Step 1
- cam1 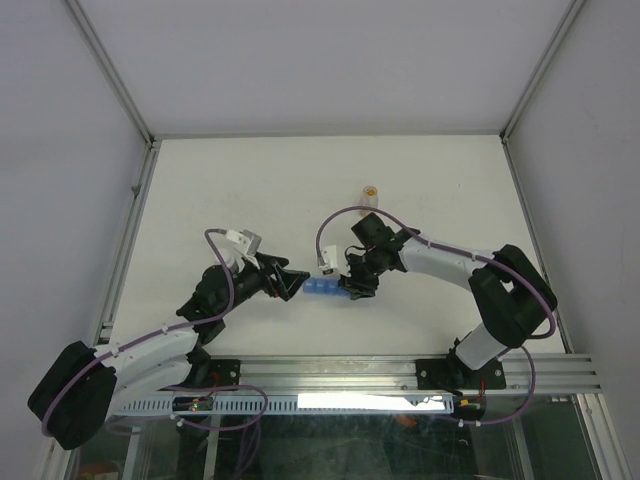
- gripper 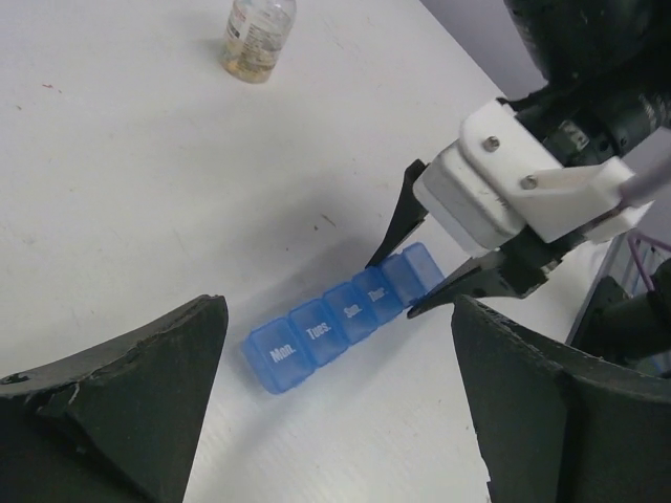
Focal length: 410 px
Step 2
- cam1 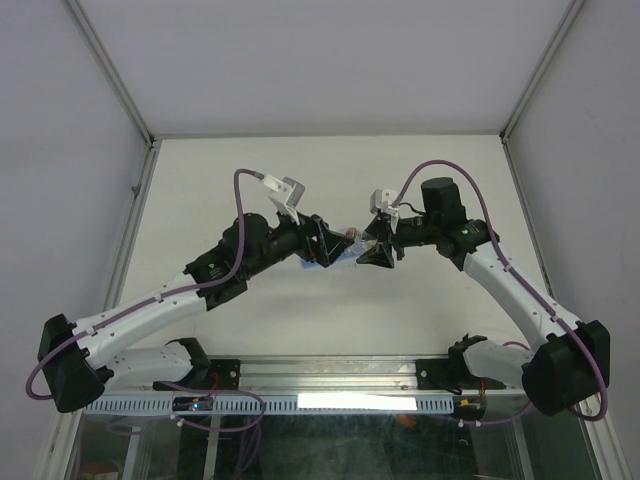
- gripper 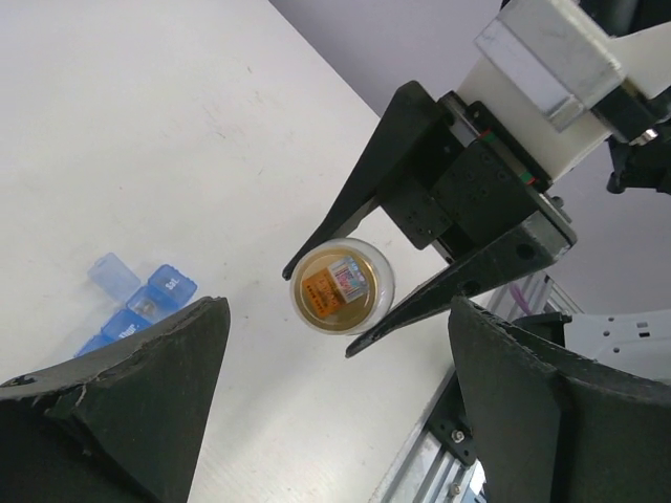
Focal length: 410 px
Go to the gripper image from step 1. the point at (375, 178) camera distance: 39.6 centimetres
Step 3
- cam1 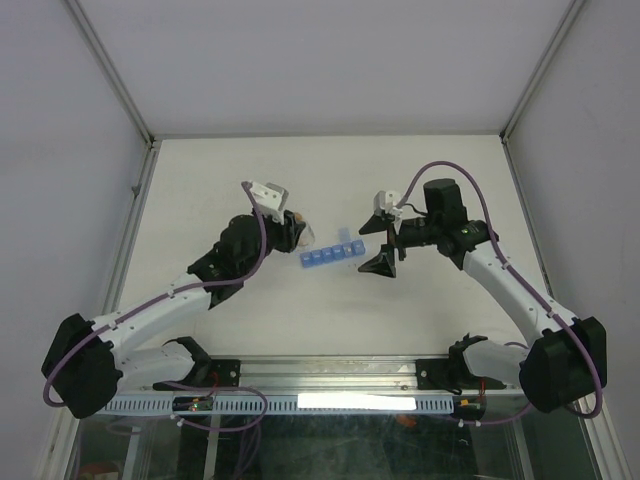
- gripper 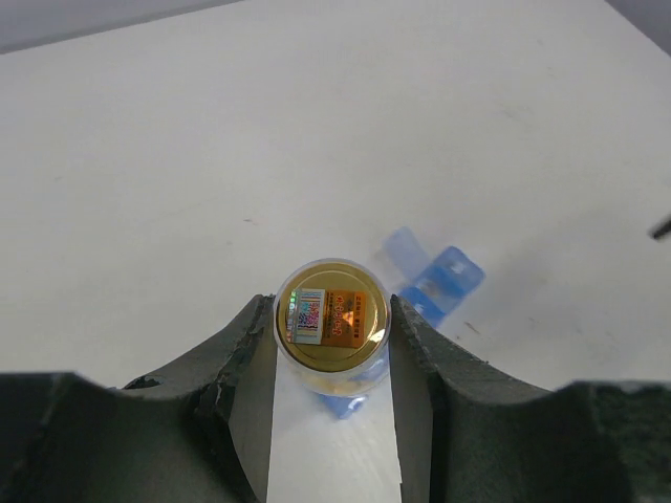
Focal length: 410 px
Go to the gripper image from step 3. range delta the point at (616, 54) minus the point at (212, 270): 19.5 centimetres
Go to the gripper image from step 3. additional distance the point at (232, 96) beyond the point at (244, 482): 35.5 centimetres
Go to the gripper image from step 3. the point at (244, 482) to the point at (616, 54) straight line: 68.2 centimetres
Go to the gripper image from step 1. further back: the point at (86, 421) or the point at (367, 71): the point at (367, 71)
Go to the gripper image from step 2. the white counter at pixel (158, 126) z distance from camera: 48.4 centimetres
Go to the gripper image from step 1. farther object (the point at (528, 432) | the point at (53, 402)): the point at (528, 432)
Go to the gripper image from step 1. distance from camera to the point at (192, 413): 11.8 centimetres
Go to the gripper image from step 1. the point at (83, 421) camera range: 6.9 centimetres
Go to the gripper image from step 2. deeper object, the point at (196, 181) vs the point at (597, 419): the point at (196, 181)
